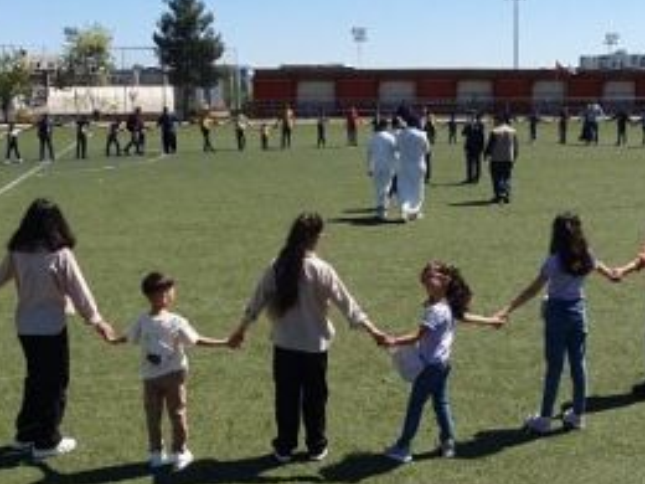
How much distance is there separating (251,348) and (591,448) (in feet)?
13.0

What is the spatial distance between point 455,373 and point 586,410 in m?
1.42

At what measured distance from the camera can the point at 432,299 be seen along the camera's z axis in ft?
24.1

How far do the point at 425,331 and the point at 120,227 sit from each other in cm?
1313

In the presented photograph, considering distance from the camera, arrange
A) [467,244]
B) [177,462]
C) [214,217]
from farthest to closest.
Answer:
[214,217]
[467,244]
[177,462]

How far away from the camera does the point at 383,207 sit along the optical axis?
20.1 meters

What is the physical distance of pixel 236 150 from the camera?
4331 centimetres

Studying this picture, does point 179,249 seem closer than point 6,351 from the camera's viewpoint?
No

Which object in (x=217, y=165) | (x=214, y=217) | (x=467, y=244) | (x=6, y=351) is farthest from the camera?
(x=217, y=165)

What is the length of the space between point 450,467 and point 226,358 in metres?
3.41

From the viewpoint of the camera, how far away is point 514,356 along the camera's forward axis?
33.0 feet

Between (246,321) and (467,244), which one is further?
(467,244)

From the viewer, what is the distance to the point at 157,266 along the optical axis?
1534 centimetres

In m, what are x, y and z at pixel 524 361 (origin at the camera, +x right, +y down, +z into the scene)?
(1.89, 1.11, 9.89)

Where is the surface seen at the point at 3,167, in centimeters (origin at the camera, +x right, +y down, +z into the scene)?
(-1021, -237, 3435)

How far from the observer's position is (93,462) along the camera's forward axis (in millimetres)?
7423

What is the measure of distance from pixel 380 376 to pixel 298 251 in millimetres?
2825

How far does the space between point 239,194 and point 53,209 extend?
17610mm

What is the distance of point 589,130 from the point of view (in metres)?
44.1

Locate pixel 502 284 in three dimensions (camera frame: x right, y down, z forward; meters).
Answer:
(2.31, 0.55, 13.65)

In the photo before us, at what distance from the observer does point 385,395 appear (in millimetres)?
8940

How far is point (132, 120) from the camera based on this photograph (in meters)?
40.8

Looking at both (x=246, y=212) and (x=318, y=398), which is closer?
(x=318, y=398)
